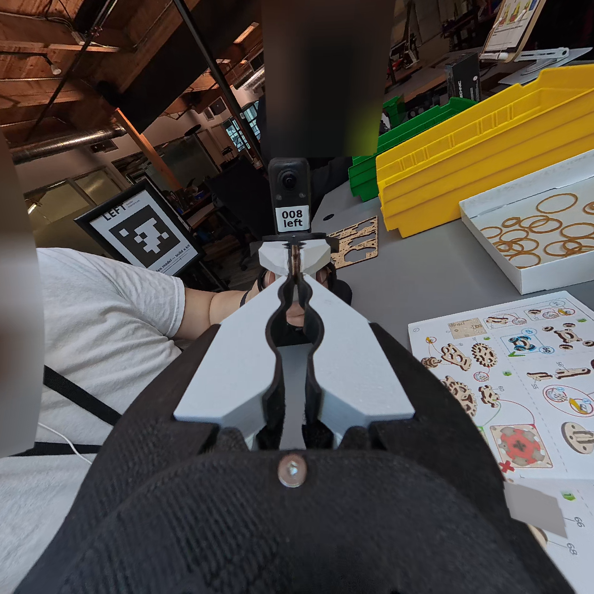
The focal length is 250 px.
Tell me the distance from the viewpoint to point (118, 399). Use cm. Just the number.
32.3
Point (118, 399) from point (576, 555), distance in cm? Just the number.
42.4
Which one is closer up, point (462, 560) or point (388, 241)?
point (462, 560)
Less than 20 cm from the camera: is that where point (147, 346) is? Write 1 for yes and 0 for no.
0
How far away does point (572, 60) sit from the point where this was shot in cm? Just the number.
71.1
